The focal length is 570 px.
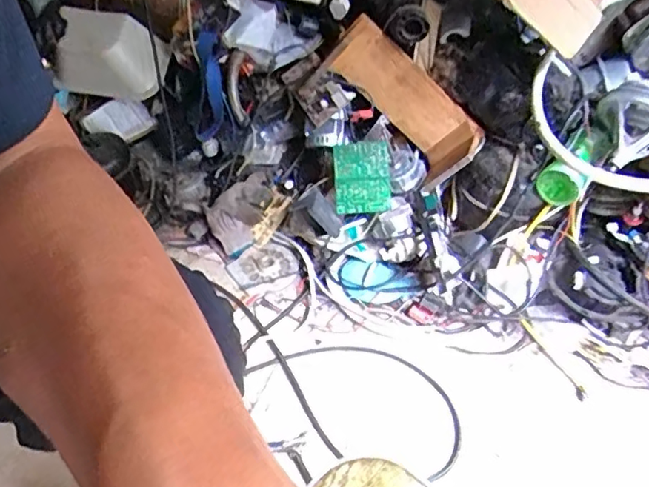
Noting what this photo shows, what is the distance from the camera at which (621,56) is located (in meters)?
0.946

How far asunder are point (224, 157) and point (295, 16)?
289mm

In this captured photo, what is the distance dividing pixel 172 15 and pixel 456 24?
0.497m

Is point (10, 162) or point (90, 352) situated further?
point (10, 162)

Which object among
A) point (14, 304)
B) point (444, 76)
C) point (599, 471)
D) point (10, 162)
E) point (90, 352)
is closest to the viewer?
point (90, 352)

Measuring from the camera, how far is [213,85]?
98.7cm

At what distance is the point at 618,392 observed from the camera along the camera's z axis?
3.121 ft

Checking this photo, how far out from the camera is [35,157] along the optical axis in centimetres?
25.4

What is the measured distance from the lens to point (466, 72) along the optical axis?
99.0cm

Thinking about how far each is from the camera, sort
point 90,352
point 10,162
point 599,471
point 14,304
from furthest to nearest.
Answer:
1. point 599,471
2. point 10,162
3. point 14,304
4. point 90,352

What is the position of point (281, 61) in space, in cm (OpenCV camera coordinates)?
(-8.0, -33.5, 104.3)

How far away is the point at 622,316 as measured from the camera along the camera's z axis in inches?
36.97

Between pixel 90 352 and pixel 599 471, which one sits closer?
pixel 90 352

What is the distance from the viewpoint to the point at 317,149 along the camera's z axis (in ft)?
3.442

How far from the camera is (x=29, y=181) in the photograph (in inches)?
9.49

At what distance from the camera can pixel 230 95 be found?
1.001m

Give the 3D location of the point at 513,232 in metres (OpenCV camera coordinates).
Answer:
(0.332, -0.020, 1.011)

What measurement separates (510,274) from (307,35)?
1.856ft

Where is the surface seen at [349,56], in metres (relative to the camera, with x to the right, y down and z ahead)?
(0.045, -0.340, 1.038)

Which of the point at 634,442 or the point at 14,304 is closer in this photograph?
the point at 14,304

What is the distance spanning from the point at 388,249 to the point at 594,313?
0.353m

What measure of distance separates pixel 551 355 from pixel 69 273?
922mm

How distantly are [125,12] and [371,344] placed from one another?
0.698 meters
